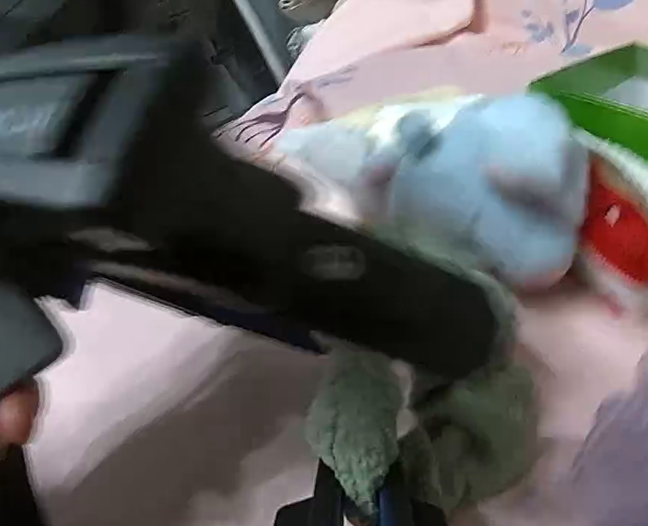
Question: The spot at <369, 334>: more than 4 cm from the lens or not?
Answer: Yes

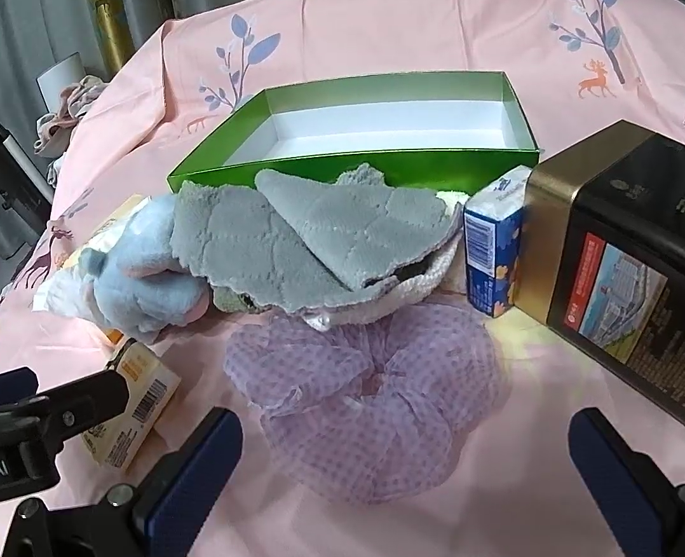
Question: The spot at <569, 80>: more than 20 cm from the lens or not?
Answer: Yes

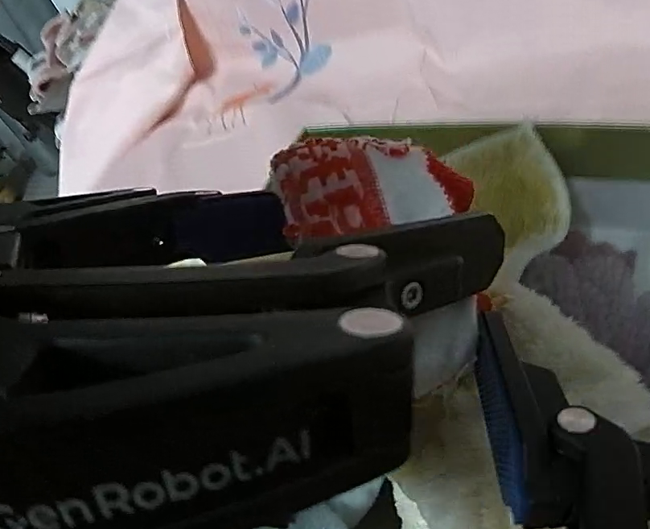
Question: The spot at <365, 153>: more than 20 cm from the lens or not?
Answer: No

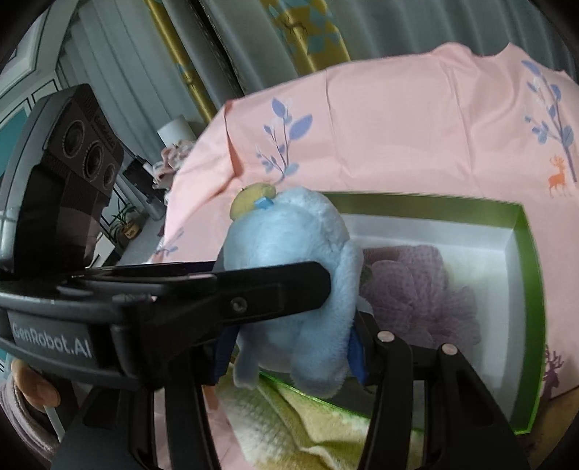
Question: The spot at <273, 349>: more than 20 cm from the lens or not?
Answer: No

